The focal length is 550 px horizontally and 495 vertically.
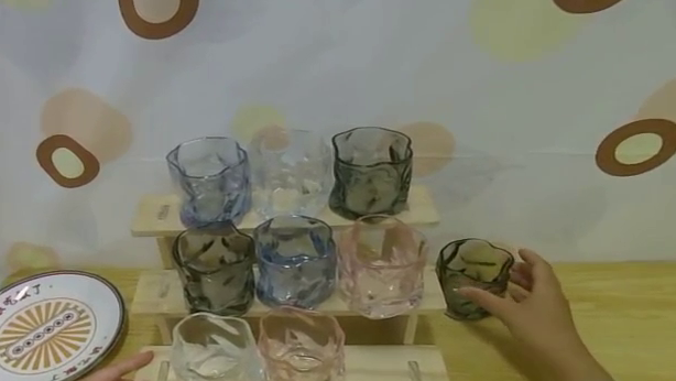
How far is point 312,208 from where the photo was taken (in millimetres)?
532

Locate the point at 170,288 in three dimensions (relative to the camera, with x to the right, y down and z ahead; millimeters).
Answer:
(-166, 109, 522)

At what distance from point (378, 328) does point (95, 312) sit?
35.3cm

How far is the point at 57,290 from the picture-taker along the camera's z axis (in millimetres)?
631

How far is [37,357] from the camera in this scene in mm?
556

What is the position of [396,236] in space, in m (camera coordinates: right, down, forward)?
(0.054, 0.049, 0.530)

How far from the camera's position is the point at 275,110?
21.15 inches

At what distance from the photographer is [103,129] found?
540mm

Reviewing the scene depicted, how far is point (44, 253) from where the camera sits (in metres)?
0.66

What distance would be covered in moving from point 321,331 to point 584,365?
0.22 m

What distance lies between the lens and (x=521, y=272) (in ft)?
2.12

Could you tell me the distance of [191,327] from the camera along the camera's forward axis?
506mm

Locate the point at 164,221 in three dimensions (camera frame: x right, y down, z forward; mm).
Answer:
(-173, 34, 527)

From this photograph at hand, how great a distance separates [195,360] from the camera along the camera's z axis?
49.4 cm
